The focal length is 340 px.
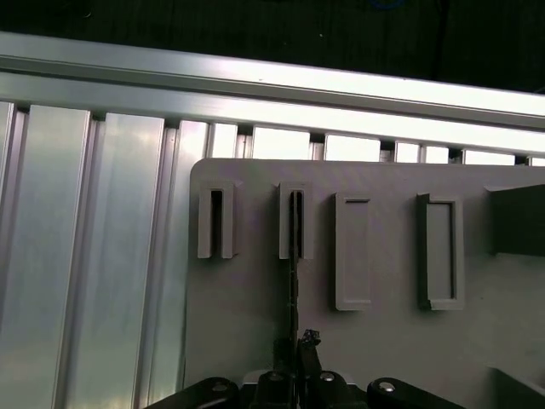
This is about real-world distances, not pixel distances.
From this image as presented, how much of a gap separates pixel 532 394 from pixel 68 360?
229 mm

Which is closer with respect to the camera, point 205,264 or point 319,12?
point 205,264

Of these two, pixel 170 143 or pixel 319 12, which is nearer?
pixel 170 143

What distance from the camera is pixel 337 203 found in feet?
0.547

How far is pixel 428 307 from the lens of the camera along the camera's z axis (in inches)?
6.63

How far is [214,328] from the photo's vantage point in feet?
0.562

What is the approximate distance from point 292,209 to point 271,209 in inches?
0.73

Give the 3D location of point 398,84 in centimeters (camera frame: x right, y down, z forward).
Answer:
(7.1, -6.9, 18.7)

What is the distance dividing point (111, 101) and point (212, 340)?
0.135 metres

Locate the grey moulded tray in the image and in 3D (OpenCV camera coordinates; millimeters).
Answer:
(239, 342), at (-16, 68, 172)

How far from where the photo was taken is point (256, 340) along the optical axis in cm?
17.2

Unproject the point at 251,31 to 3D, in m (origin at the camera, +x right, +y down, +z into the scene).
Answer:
(-0.060, -0.541, 1.019)

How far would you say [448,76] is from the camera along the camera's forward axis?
106.5 centimetres

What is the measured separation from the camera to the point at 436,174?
0.181 meters

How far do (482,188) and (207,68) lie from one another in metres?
0.163

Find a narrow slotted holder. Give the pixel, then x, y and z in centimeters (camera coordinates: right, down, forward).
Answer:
(295, 223), at (1.1, 0.7, 15.6)

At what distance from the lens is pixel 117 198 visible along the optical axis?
176 millimetres

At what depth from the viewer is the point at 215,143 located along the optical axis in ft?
0.592
